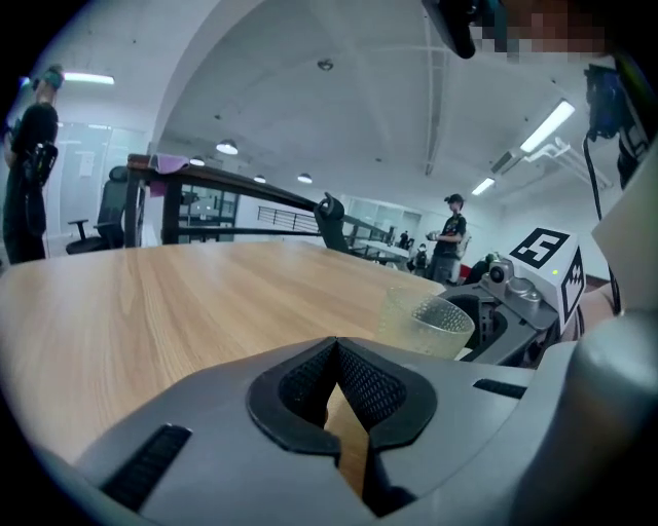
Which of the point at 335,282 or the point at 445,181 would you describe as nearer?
the point at 335,282

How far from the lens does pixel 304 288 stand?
0.334 meters

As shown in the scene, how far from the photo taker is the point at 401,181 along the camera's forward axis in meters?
4.865

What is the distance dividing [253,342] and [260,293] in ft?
0.394

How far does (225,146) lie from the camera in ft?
8.660

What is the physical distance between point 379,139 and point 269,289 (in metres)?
4.880

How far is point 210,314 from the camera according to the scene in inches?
7.05

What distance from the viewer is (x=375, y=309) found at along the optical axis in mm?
310

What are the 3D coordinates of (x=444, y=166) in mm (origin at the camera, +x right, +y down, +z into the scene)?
(3327, -2820, 3588)

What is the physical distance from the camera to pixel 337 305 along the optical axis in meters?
0.294

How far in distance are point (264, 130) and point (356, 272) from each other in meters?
5.545

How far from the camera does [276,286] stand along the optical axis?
1.025 feet

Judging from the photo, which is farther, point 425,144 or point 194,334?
point 425,144

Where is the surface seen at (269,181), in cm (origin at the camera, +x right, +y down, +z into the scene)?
(-288.5, -371.4, 640.6)

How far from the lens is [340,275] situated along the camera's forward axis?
0.477 metres

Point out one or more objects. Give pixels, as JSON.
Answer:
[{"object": "cup", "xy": [424, 321]}]

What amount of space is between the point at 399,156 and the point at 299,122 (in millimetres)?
3098

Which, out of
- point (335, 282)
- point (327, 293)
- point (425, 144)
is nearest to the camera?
point (327, 293)
